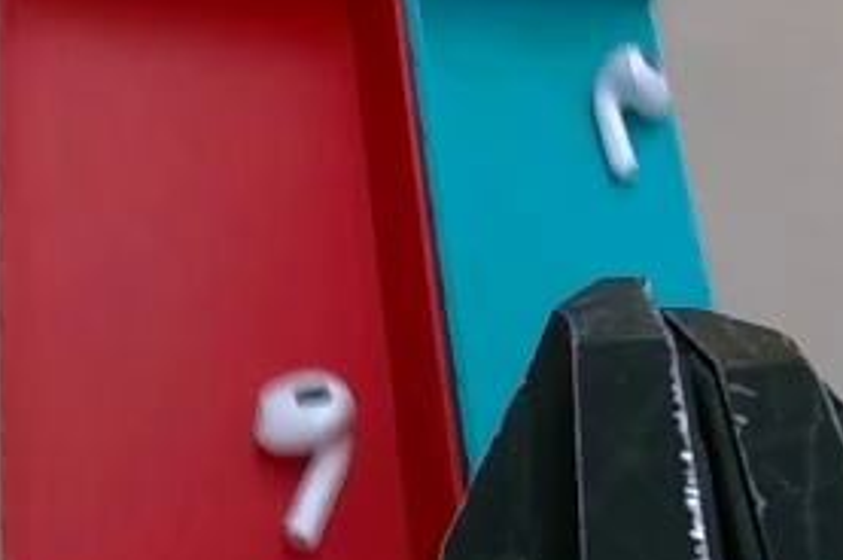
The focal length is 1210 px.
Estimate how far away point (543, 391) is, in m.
0.077
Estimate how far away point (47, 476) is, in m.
0.202
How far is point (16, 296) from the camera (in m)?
0.211
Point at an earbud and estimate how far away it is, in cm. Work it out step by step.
Pixel: (302, 415)
Endpoints: (305, 372), (305, 549)
Size in pixels = 549 - 372 = 177 px
Real size ≈ 3.1 cm
Depth = focal length × real size / size in pixels = 1210 × 3.1 / 177 = 21.2 cm
